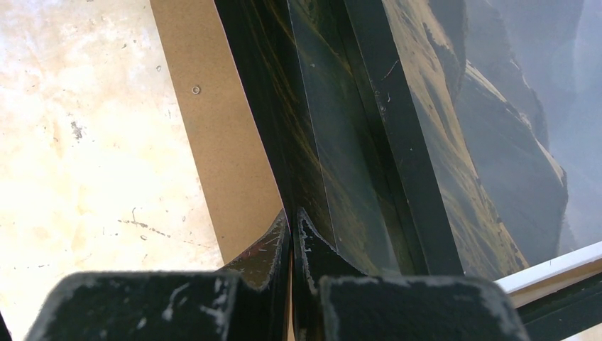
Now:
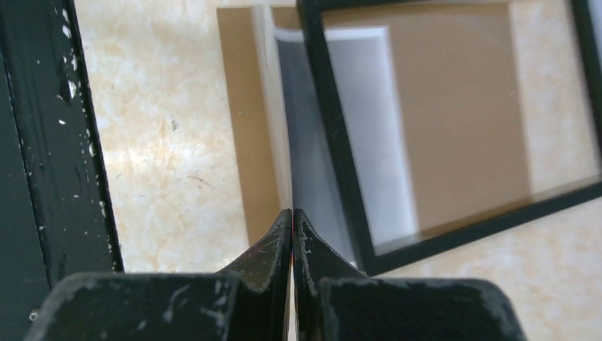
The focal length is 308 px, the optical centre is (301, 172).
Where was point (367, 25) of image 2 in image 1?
out of view
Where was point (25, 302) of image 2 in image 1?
out of view
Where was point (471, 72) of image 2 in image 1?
out of view
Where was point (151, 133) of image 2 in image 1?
[37, 151]
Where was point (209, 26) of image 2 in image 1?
out of view
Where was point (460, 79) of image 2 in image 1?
out of view
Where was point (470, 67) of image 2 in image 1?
out of view
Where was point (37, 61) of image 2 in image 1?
out of view
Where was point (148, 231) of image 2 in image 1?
hidden
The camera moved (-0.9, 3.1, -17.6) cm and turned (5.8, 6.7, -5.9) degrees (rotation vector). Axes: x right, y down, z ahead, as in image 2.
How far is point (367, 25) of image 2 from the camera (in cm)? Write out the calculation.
Match in image 1: out of view, so can't triangulate
Depth by eye ~ 38.7 cm
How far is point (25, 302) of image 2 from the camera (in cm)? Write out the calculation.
Match in image 1: out of view, so can't triangulate
Depth by eye ~ 30.2 cm
